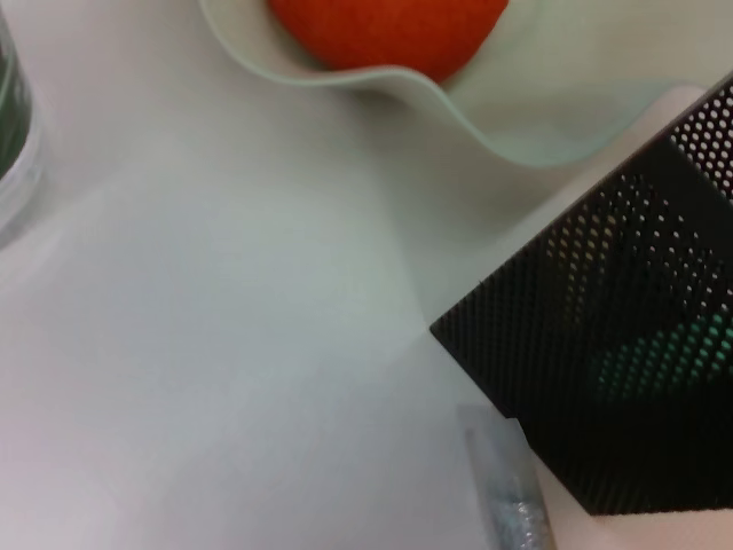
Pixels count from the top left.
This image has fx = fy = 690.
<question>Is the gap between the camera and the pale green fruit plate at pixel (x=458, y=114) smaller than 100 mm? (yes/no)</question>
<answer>No</answer>
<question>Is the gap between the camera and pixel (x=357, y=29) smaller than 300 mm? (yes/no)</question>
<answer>Yes</answer>
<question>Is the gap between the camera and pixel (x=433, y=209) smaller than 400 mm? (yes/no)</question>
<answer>Yes</answer>
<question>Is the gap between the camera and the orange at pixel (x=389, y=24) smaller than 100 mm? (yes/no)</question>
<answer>No</answer>
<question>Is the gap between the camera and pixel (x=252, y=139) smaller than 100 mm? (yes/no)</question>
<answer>No</answer>
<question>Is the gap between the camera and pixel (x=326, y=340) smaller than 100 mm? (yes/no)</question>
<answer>No</answer>
